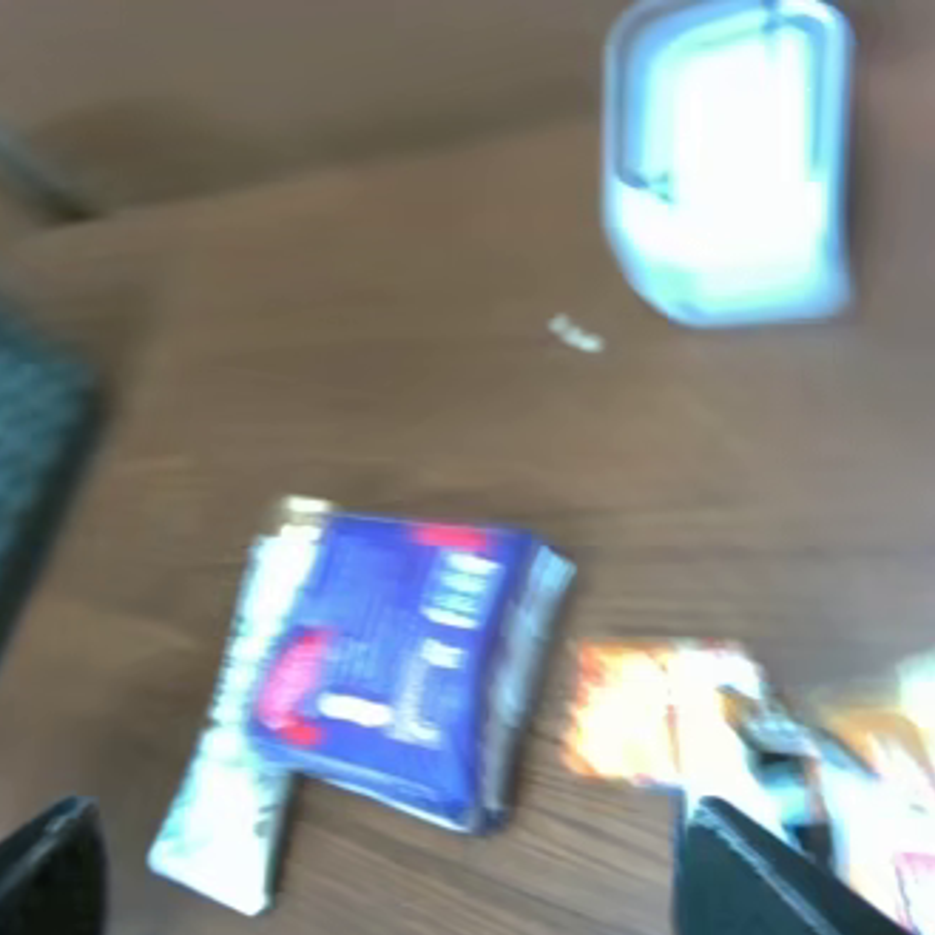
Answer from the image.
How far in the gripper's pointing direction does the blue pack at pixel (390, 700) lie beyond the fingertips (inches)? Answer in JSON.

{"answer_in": 10.1}

